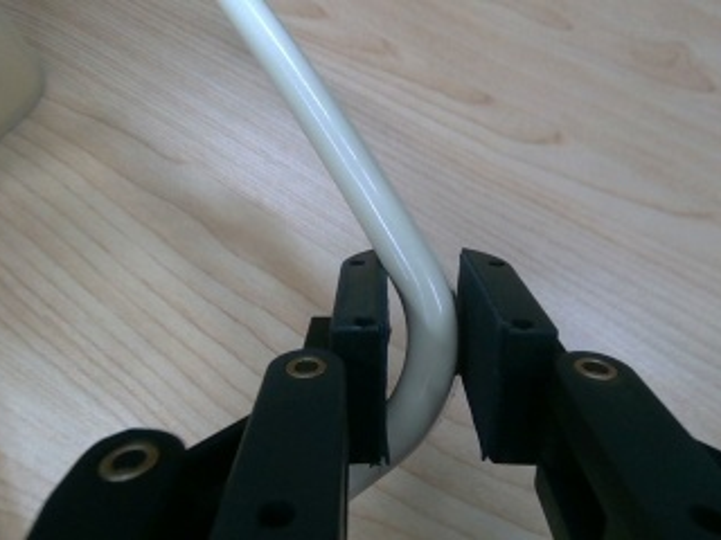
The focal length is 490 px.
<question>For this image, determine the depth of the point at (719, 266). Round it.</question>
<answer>18 cm</answer>
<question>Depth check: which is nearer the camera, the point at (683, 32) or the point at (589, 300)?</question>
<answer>The point at (589, 300)</answer>
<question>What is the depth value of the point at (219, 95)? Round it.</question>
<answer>20 cm</answer>
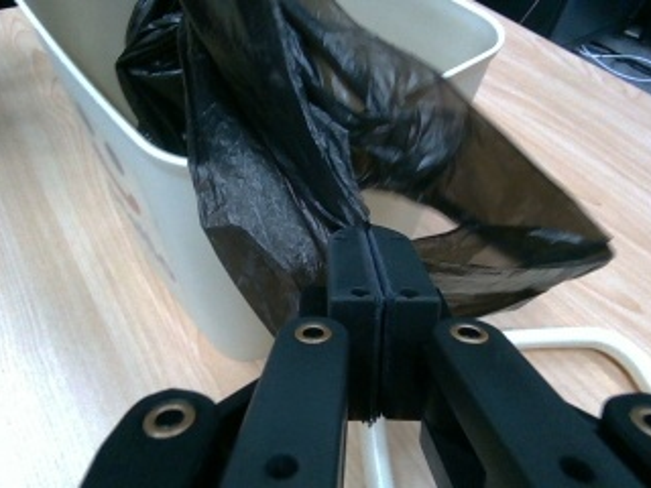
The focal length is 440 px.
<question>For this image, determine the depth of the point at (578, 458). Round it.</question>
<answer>5 cm</answer>
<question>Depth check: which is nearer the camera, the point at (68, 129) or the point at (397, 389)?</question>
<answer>The point at (397, 389)</answer>
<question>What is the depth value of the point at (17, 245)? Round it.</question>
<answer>27 cm</answer>
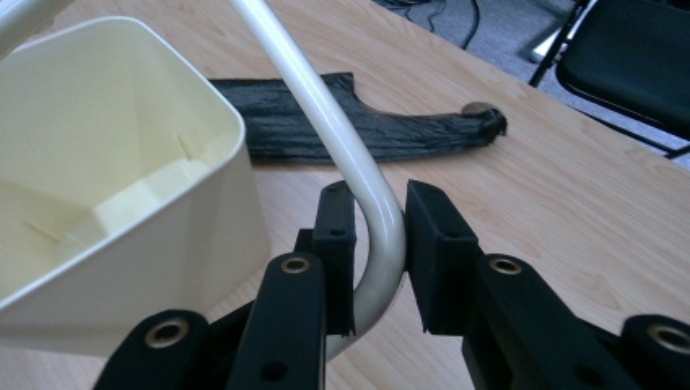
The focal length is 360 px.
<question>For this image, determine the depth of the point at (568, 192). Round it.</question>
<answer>34 cm</answer>
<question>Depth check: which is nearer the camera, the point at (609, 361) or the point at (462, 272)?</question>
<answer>The point at (609, 361)</answer>
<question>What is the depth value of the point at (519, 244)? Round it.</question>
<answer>31 cm</answer>
